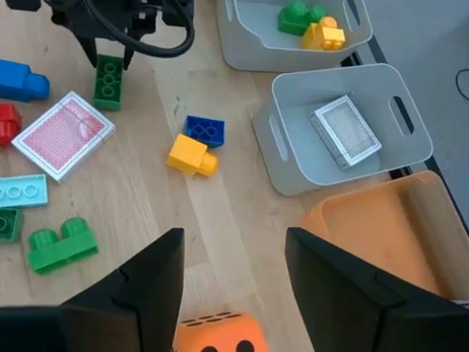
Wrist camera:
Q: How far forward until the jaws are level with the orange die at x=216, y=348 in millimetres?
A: 114 mm.
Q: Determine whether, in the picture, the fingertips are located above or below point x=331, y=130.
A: Below.
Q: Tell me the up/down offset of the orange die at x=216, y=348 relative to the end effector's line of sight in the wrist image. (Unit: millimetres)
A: Down 171 mm.
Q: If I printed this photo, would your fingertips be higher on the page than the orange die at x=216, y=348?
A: Yes.
